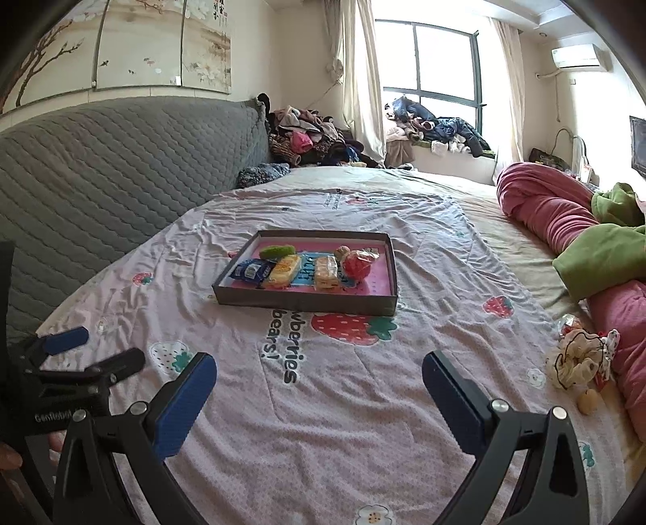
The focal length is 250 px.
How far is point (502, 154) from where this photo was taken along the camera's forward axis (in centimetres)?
192.4

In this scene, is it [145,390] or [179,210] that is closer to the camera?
[145,390]

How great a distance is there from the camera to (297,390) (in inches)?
9.70

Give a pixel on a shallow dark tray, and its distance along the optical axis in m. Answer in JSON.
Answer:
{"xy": [303, 303], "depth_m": 0.357}

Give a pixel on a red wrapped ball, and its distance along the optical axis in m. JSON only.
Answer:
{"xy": [357, 265], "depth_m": 0.377}

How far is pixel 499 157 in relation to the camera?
1.997 m

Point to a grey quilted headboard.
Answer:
[101,170]

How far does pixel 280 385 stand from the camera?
252 millimetres

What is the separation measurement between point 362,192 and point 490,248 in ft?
1.629

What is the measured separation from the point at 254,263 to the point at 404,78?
10.954 ft

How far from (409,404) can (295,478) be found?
0.128 meters

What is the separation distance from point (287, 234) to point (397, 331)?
0.330 metres

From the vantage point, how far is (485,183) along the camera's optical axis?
224.1 centimetres

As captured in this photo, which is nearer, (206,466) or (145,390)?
(206,466)

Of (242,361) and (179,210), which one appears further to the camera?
(179,210)

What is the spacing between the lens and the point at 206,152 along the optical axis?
0.936m

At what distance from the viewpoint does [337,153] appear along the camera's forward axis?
5.284 feet

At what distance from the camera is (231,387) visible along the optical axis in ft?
0.792

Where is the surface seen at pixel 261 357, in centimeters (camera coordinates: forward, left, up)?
(28.7, 6.8, -8.6)

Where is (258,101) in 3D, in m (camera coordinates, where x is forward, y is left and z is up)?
(1.426, 0.431, 1.327)

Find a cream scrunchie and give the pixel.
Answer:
(575, 359)

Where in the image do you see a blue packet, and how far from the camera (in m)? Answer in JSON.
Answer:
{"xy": [252, 271], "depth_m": 0.411}
